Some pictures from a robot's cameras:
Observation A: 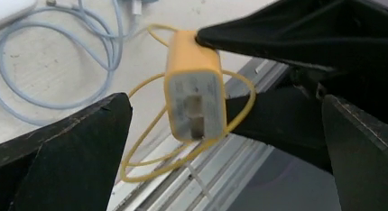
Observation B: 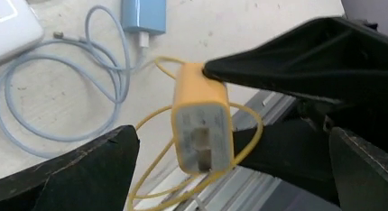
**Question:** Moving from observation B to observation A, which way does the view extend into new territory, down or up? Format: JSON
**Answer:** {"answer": "down"}

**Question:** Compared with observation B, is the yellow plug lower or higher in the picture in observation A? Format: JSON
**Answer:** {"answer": "higher"}

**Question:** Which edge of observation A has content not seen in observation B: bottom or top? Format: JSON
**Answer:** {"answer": "bottom"}

